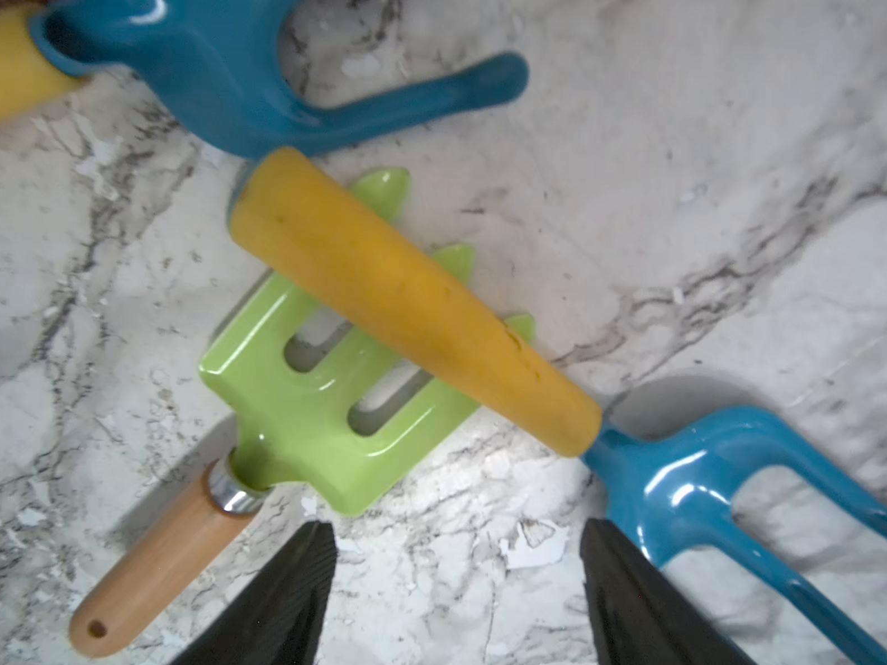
Prompt: If the two objects were actually the same size, which would look smaller in the image, the yellow handle seen at (x=300, y=222) or the wooden handle seen at (x=195, y=529)? Format: JSON
Response: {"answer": "the wooden handle"}

Prompt: If a flash went off at the camera, which object would its light reach last, the wooden handle seen at (x=195, y=529) or the yellow handle seen at (x=300, y=222)? Format: JSON
Response: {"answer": "the wooden handle"}

Prompt: If your eyes travel down the frame, which of the wooden handle seen at (x=195, y=529) or the yellow handle seen at (x=300, y=222) is the final one they meet? Format: JSON
Response: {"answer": "the wooden handle"}

